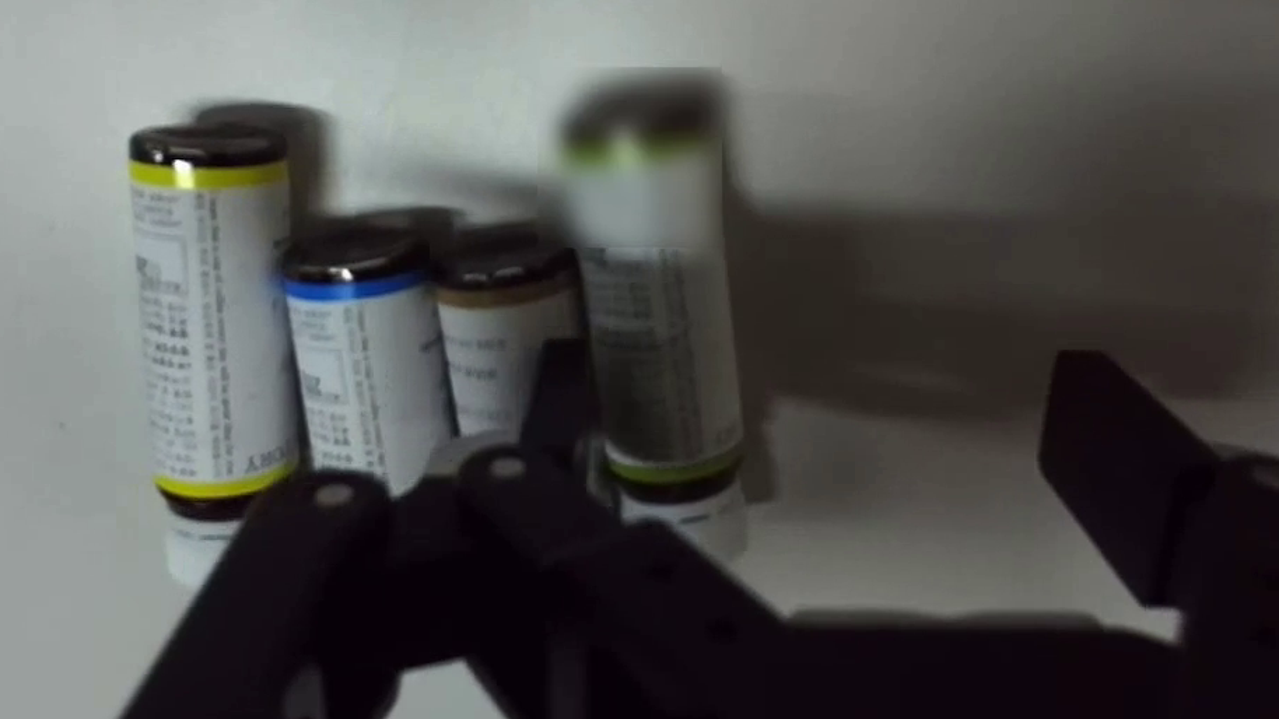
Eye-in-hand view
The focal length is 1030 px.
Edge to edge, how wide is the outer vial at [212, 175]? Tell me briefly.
Just about 22 millimetres.
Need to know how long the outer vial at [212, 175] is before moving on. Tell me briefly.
About 65 millimetres, I think.
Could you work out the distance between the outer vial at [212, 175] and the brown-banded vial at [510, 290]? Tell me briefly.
Looks like 49 millimetres.
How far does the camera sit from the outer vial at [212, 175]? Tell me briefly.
Close to 158 millimetres.
